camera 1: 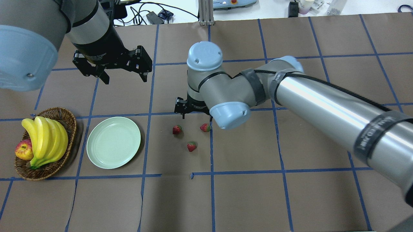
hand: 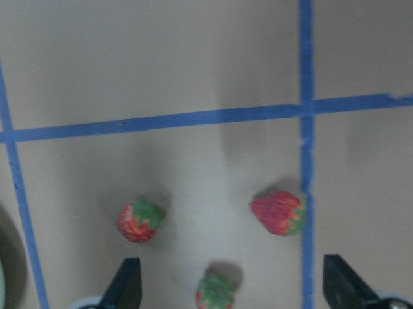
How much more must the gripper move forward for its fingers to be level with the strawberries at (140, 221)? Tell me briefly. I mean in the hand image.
Around 2.3 inches forward.
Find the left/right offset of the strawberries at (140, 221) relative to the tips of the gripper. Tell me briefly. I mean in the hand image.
About 2.4 inches to the left, I think.
